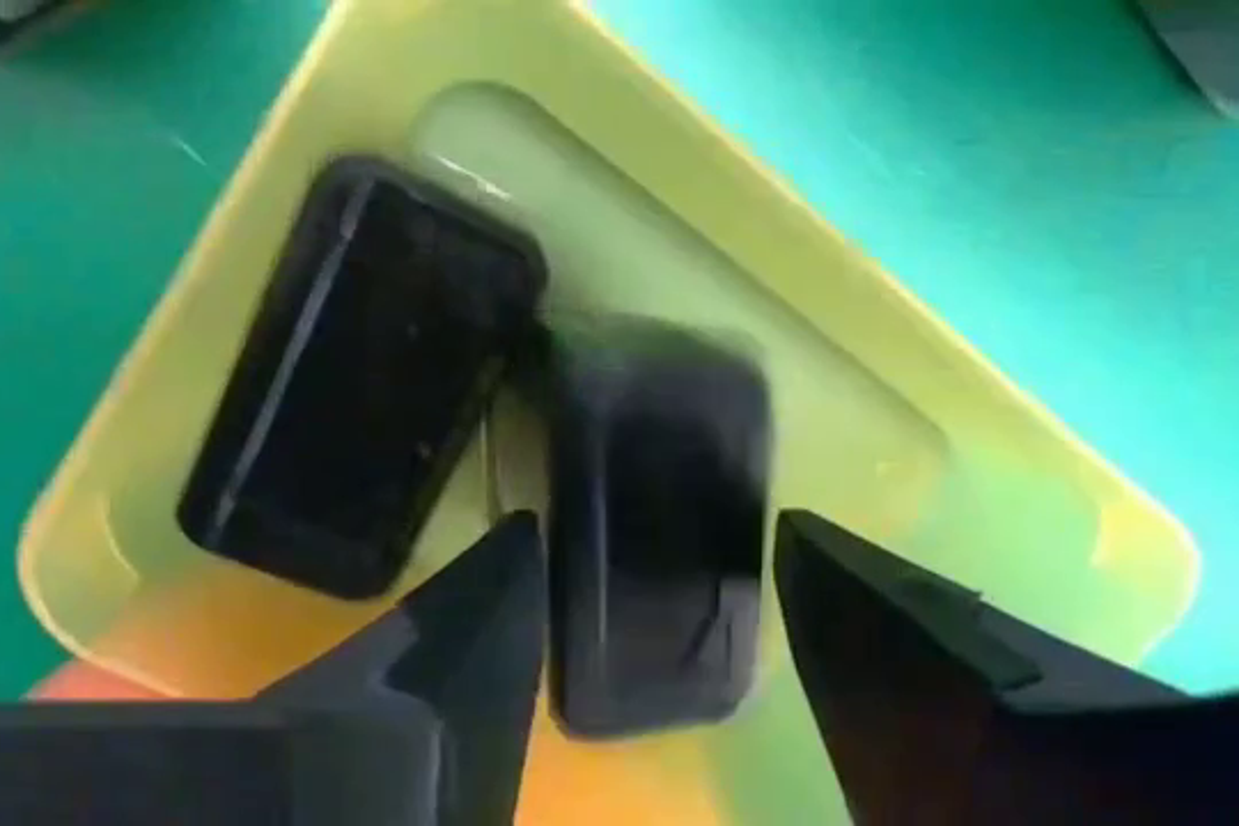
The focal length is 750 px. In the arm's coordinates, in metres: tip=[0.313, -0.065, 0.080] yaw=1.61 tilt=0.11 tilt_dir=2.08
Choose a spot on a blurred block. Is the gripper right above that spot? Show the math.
Blurred block: pixel (643, 572)
Spot straight below the gripper: (669, 542)
Error right in the image ≈ -0.004 m
Error up in the image ≈ -0.003 m
Image right, in the arm's axes = (cos(yaw), sin(yaw)) = (cos(1.61), sin(1.61)) = (-0.039, 0.999)
Image up, in the arm's axes = (-sin(yaw), cos(yaw)) = (-0.999, -0.039)
Move = error right * image right + error up * image up = -0.004 * (-0.039, 0.999) + (-0.003) * (-0.999, -0.039) = (0.003, -0.004) m
New position = tip + move = (0.313, -0.065) + (0.003, -0.004) = (0.316, -0.069) m
Length of the move = sqrt(0.003^2 + (-0.004)^2) = 0.005 m
Lined up (within 0.02 m)? 0.005 < 0.02, so yes
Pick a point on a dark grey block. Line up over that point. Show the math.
Dark grey block: pixel (643, 517)
Spot straight below the gripper: (669, 542)
Error right in the image ≈ -0.004 m
Error up in the image ≈ 0.005 m
Image right, in the arm's axes = (cos(yaw), sin(yaw)) = (cos(1.61), sin(1.61)) = (-0.039, 0.999)
Image up, in the arm's axes = (-sin(yaw), cos(yaw)) = (-0.999, -0.039)
Move = error right * image right + error up * image up = -0.004 * (-0.039, 0.999) + 0.005 * (-0.999, -0.039) = (-0.005, -0.004) m
New position = tip + move = (0.313, -0.065) + (-0.005, -0.004) = (0.308, -0.069) m
Length of the move = sqrt((-0.005)^2 + (-0.004)^2) = 0.006 m
Lined up before the move (within 0.02 m)? 0.006 < 0.02, so yes
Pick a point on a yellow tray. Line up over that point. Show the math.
Yellow tray: pixel (955, 393)
Spot straight below the gripper: (669, 542)
Error right in the image ≈ 0.099 m
Error up in the image ≈ -0.006 m, ignoring height (the point only appears above the landing spot because of the viewpoint)
Image right, in the arm's axes = (cos(yaw), sin(yaw)) = (cos(1.61), sin(1.61)) = (-0.039, 0.999)
Image up, in the arm's axes = (-sin(yaw), cos(yaw)) = (-0.999, -0.039)
Move = error right * image right + error up * image up = 0.099 * (-0.039, 0.999) + (-0.006) * (-0.999, -0.039) = (0.002, 0.099) m
New position = tip + move = (0.313, -0.065) + (0.002, 0.099) = (0.315, 0.034) m
Length of the move = sqrt(0.002^2 + 0.099^2) = 0.099 m
Lined up before the move (within 0.02 m)? 0.099 >= 0.02, so no
